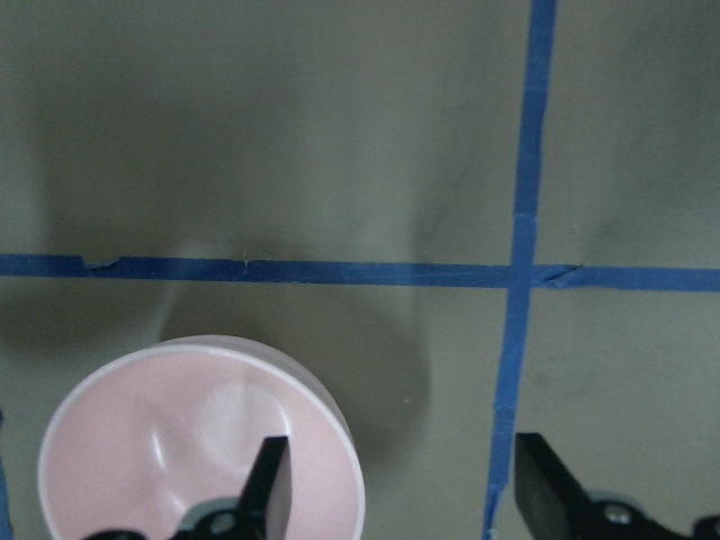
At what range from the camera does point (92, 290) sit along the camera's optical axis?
0.229 m

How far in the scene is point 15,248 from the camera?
22.6cm

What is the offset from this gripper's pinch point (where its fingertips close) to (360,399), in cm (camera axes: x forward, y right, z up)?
(7.7, -1.3, 0.0)

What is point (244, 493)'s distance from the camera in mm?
121

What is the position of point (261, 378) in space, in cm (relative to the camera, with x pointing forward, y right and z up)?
(23.4, -4.5, -4.8)

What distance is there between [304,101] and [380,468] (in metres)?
0.167

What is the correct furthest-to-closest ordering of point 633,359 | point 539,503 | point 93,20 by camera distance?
1. point 633,359
2. point 93,20
3. point 539,503

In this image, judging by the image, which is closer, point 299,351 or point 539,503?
point 539,503

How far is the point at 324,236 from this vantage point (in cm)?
22.1

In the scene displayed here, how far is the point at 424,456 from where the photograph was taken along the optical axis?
243 millimetres

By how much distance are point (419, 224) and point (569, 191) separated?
0.063 meters

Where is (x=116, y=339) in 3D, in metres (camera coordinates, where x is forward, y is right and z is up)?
(0.234, -0.110, -0.030)

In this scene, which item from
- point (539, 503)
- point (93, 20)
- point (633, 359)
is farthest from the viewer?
point (633, 359)

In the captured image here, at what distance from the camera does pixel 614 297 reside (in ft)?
0.733

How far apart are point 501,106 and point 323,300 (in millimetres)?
108

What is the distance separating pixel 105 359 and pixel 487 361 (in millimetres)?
172

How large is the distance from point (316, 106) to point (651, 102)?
133 millimetres

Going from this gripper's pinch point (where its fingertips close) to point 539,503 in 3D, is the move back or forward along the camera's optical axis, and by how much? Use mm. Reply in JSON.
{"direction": "back", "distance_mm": 28}

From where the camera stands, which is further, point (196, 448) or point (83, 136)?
point (196, 448)

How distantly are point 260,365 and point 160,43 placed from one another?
0.434 feet

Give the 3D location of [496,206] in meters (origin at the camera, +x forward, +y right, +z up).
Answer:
(0.216, 0.056, 0.027)

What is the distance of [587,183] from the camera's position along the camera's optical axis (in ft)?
0.700

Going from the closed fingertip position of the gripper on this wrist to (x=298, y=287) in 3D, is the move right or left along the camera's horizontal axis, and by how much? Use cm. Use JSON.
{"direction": "left", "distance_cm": 3.9}

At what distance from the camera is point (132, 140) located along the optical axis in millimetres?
214

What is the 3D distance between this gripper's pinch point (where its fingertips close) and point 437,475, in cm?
9.5

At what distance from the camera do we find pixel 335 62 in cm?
20.5
